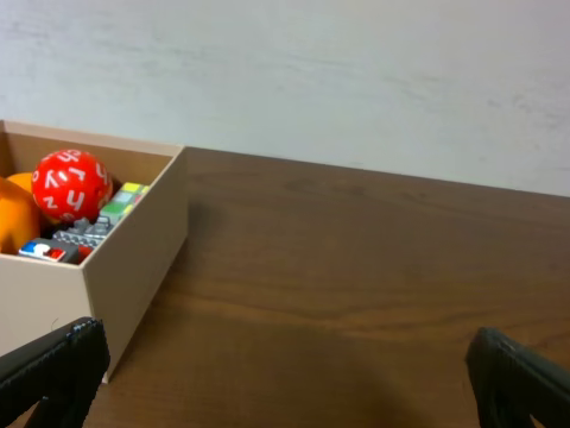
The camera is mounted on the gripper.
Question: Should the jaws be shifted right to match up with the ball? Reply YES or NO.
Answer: NO

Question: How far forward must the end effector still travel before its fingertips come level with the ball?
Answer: 22cm

